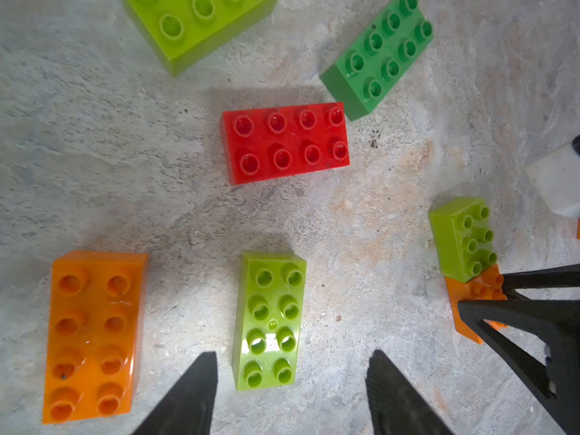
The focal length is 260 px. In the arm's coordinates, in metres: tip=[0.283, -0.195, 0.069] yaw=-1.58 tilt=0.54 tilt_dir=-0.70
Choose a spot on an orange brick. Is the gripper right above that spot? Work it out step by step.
Orange brick: at (96, 281)
Where the gripper would land: (266, 316)
Error right in the picture ≈ -0.068 m
Error up in the picture ≈ 0.024 m
Picture right, in the arm's axes = (cos(yaw), sin(yaw)) = (cos(-1.58), sin(-1.58)) = (-0.009, -1.000)
Picture up, in the arm's axes = (-sin(yaw), cos(yaw)) = (1.000, -0.009)
Move = error right × picture right + error up × picture up = -0.068 × (-0.009, -1.000) + 0.024 × (1.000, -0.009) = (0.025, 0.068) m
New position = tip + move = (0.283, -0.195) + (0.025, 0.068) = (0.308, -0.127) m
Length of the move = √(0.025² + 0.068²) = 0.072 m
Lined up (within 0.02 m)? 0.072 ≥ 0.02, so no
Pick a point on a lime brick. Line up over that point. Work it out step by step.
Lime brick: at (191, 3)
Where the gripper would land: (266, 316)
Error right in the picture ≈ -0.031 m
Error up in the picture ≈ 0.130 m
Picture right, in the arm's axes = (cos(yaw), sin(yaw)) = (cos(-1.58), sin(-1.58)) = (-0.009, -1.000)
Picture up, in the arm's axes = (-sin(yaw), cos(yaw)) = (1.000, -0.009)
Move = error right × picture right + error up × picture up = -0.031 × (-0.009, -1.000) + 0.130 × (1.000, -0.009) = (0.130, 0.030) m
New position = tip + move = (0.283, -0.195) + (0.130, 0.030) = (0.413, -0.165) m
Length of the move = √(0.130² + 0.030²) = 0.133 m
Already lined up (within 0.02 m)? 0.133 ≥ 0.02, so no
